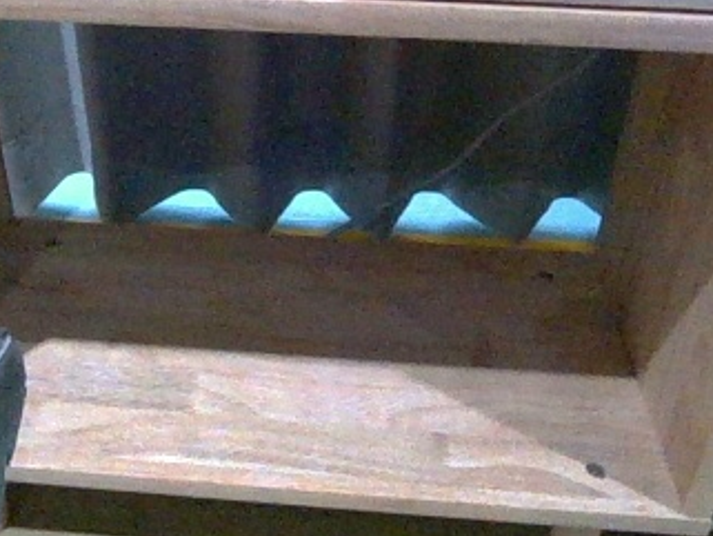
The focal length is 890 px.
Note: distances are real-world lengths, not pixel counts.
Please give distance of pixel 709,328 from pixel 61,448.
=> 46.2 centimetres
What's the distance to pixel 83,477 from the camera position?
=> 64.5 centimetres
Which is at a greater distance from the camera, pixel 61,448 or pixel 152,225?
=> Pixel 152,225
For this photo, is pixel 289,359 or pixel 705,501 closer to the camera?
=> Pixel 705,501
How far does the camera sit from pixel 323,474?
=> 66.2 centimetres
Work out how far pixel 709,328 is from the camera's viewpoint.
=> 58.1 centimetres
